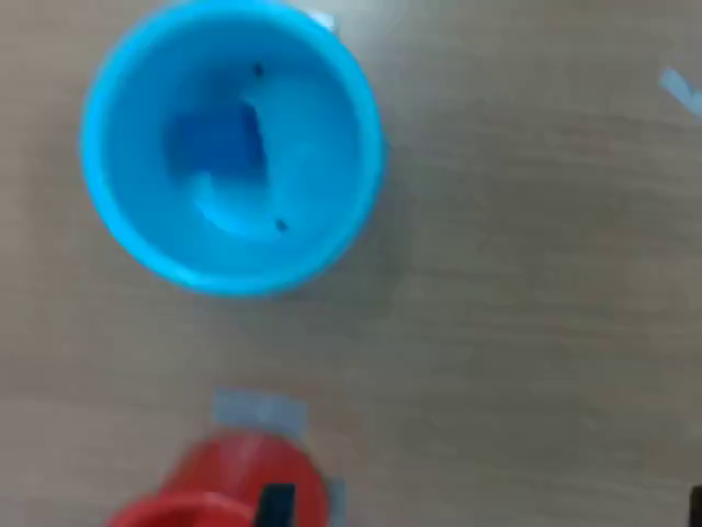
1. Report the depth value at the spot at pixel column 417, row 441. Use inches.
~12.3in
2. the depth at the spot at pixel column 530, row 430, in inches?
~12.1in
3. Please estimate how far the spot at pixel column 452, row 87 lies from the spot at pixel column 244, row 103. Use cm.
~8.7cm
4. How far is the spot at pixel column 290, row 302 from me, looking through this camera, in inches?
~12.0in
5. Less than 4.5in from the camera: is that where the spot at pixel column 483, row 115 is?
nope
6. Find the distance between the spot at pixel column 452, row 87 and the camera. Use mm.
~280mm
